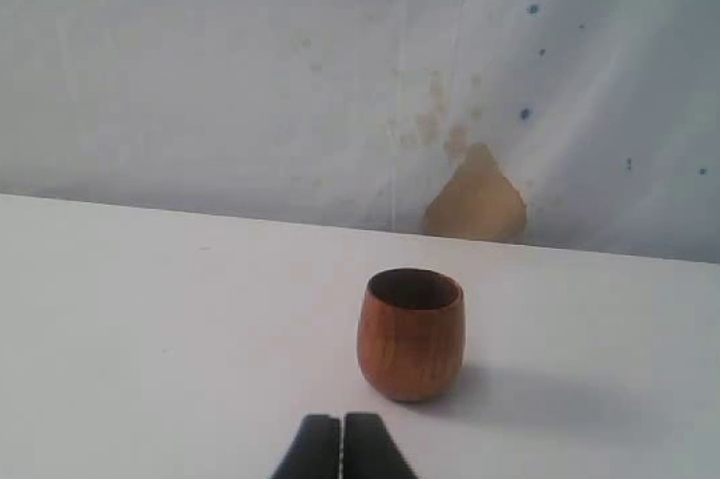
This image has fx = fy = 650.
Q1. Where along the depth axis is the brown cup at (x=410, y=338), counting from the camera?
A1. approx. 42.4 cm

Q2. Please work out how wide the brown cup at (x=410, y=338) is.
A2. approx. 7.2 cm

